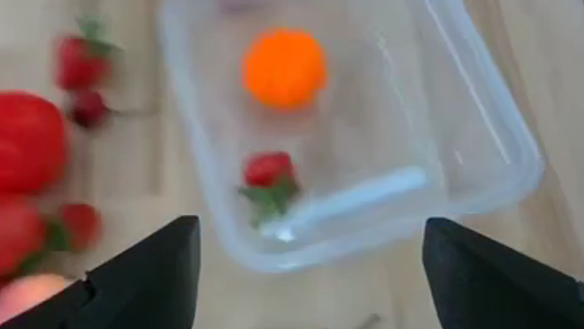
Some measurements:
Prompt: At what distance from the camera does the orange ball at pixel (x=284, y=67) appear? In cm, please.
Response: Approximately 30 centimetres.

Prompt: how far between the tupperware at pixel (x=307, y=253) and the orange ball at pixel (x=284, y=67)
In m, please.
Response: Best guess: 0.12 metres.

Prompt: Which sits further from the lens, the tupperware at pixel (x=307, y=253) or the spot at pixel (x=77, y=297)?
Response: The tupperware at pixel (x=307, y=253) is farther.

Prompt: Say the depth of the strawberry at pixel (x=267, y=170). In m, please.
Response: Somewhere near 0.28 metres.

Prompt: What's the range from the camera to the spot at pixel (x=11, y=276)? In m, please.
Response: I'd say 0.26 metres.

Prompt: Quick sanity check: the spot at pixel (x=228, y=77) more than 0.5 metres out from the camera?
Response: no

